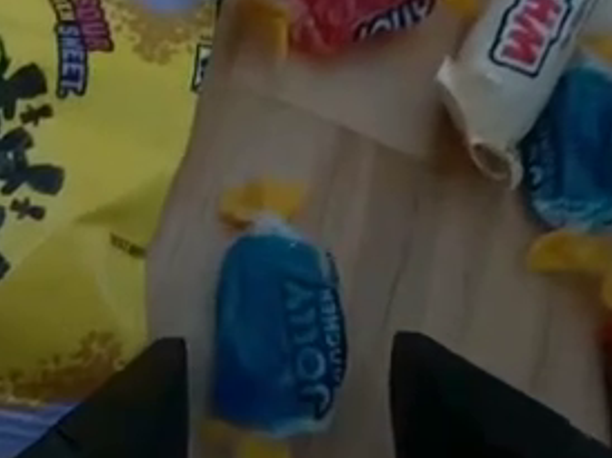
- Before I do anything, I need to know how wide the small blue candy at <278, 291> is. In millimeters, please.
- 20 millimeters
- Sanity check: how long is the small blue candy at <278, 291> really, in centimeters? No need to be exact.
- 3 centimeters
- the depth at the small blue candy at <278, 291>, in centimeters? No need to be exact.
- 11 centimeters
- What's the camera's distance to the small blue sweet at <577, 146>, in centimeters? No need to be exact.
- 14 centimeters
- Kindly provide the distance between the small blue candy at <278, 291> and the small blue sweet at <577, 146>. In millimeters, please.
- 68 millimeters
